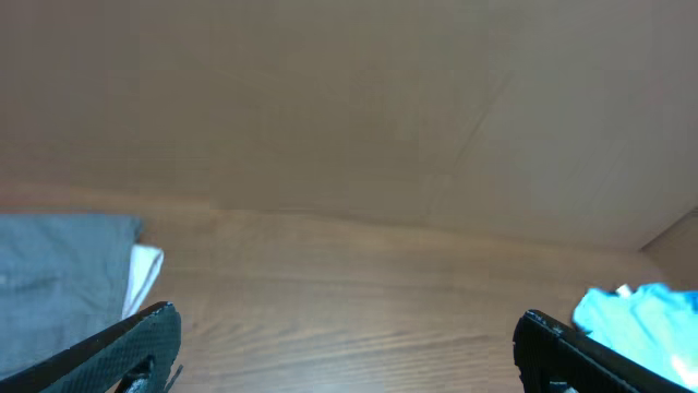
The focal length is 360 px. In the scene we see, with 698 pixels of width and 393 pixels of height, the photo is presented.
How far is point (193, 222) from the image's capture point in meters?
0.638

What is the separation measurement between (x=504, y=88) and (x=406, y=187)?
246 millimetres

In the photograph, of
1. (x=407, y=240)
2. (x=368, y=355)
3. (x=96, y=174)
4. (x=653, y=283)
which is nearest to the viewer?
(x=368, y=355)

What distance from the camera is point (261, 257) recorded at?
625 mm

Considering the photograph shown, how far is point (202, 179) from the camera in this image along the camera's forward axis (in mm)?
638

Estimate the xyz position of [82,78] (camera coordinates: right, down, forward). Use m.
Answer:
(-0.374, -0.167, 0.490)

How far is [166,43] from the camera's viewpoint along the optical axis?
1.534 feet

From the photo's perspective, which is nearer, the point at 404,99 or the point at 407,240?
the point at 404,99

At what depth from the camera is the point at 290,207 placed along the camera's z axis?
709 millimetres

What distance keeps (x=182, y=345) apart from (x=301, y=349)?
0.541 ft

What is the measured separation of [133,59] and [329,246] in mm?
433

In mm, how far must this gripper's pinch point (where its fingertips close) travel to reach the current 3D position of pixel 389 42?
477

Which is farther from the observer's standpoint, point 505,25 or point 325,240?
point 325,240

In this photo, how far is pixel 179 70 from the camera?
495 millimetres

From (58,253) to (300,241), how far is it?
0.359 meters

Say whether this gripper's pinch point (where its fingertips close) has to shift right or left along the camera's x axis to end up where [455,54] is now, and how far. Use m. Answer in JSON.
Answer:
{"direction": "right", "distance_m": 0.155}

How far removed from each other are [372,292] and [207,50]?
46.3 cm

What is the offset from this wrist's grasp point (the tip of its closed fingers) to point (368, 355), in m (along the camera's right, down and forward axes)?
(0.029, 0.209, 0.451)

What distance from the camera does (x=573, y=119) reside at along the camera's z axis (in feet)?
2.041

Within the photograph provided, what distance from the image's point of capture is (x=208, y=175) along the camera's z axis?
634 millimetres

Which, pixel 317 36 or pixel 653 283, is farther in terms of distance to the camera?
pixel 653 283

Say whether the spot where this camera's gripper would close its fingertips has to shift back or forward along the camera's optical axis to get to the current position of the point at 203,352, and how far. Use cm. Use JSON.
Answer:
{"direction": "forward", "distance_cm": 39.0}

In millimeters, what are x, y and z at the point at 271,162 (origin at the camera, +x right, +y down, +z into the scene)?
(-139, -63, 625)

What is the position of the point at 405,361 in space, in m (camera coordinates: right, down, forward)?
(0.086, 0.257, 0.553)

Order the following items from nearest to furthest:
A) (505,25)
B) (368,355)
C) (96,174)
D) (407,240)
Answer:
(505,25)
(368,355)
(96,174)
(407,240)

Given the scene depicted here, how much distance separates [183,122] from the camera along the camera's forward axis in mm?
554
